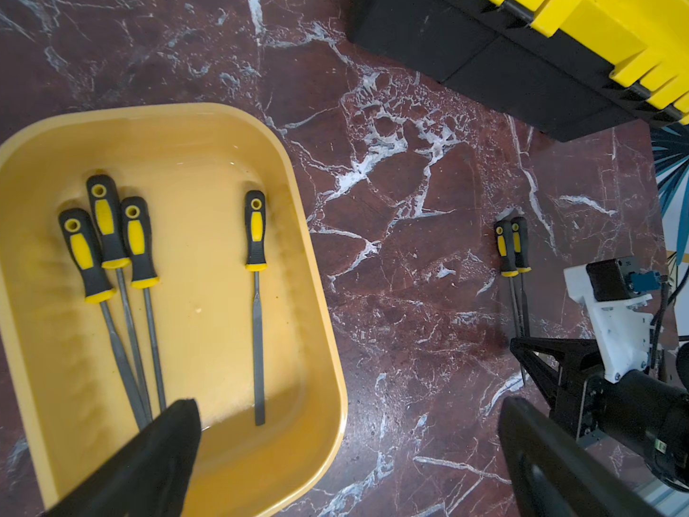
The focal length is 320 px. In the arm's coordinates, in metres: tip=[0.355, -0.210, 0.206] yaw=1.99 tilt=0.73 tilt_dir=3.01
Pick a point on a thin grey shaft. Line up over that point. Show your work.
Thin grey shaft: pixel (120, 356)
Where the gripper would land: (254, 327)
Gap right in the picture ≈ -0.090 m
Gap up in the picture ≈ -0.013 m
Picture right, in the arm's axes = (cos(yaw), sin(yaw)) = (cos(1.99), sin(1.99)) = (-0.407, 0.913)
Picture up, in the arm's axes = (-sin(yaw), cos(yaw)) = (-0.913, -0.407)
Move = gap right × picture right + gap up × picture up = -0.090 × (-0.407, 0.913) + (-0.013) × (-0.913, -0.407) = (0.048, -0.077) m
Target = tip + move = (0.355, -0.210) + (0.048, -0.077) = (0.403, -0.287) m
Distance to move = √(0.048² + (-0.077)²) = 0.091 m
Lined up to begin with (within 0.02 m)? 0.091 ≥ 0.02, so no
